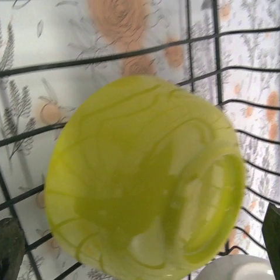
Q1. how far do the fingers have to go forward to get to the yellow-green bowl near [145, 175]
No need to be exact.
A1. 1 cm

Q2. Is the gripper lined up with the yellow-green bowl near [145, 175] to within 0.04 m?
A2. Yep

